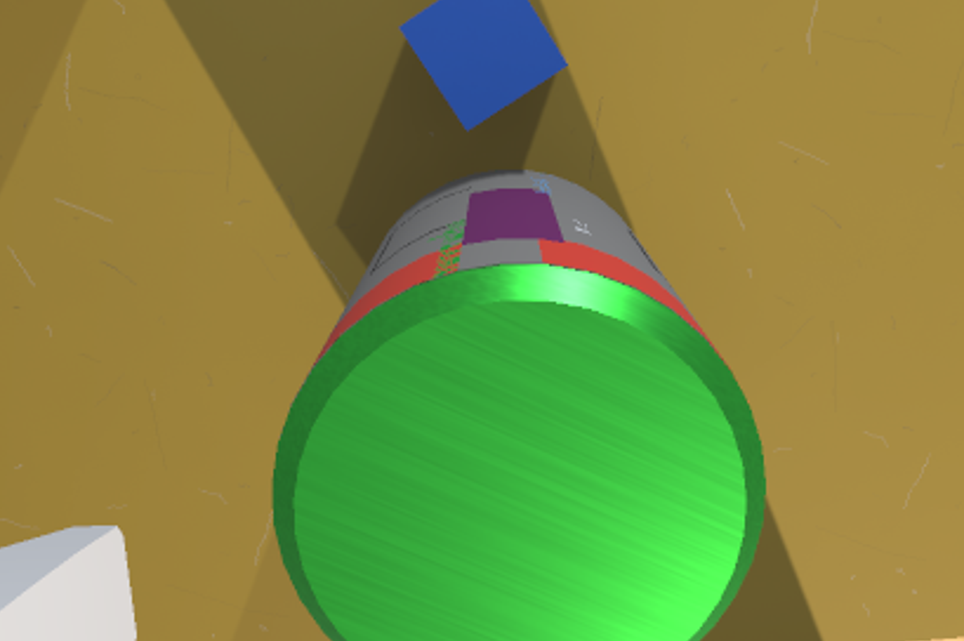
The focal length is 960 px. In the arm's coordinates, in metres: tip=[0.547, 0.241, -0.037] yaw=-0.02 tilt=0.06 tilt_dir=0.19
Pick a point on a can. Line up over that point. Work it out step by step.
Can: at (517, 458)
Going straight down, the gripper lands at: (544, 501)
Offset right in the image ≈ -0.004 m
Offset up in the image ≈ 0.007 m
Image right, in the arm's axes = (cos(yaw), sin(yaw)) = (cos(-0.02), sin(-0.02)) = (1.000, -0.020)
Image up, in the arm's axes = (-sin(yaw), cos(yaw)) = (0.020, 1.000)
Move = offset right × image right + offset up × image up = -0.004 × (1.000, -0.020) + 0.007 × (0.020, 1.000) = (-0.004, 0.007) m
New position = tip + move = (0.547, 0.241) + (-0.004, 0.007) = (0.543, 0.248) m
Length of the move = √((-0.004)² + 0.007²) = 0.008 m
Lined up already (within 0.02 m)? 0.008 < 0.02, so yes
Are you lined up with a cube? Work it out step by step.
Cube: at (484, 45)
Going straight down, the gripper lands at: (544, 501)
Offset right in the image ≈ -0.008 m
Offset up in the image ≈ 0.064 m
Image right, in the arm's axes = (cos(yaw), sin(yaw)) = (cos(-0.02), sin(-0.02)) = (1.000, -0.020)
Image up, in the arm's axes = (-sin(yaw), cos(yaw)) = (0.020, 1.000)
Move = offset right × image right + offset up × image up = -0.008 × (1.000, -0.020) + 0.064 × (0.020, 1.000) = (-0.007, 0.064) m
New position = tip + move = (0.547, 0.241) + (-0.007, 0.064) = (0.540, 0.305) m
Length of the move = √((-0.007)² + 0.064²) = 0.064 m
Lined up (within 0.02 m)? 0.064 ≥ 0.02, so no
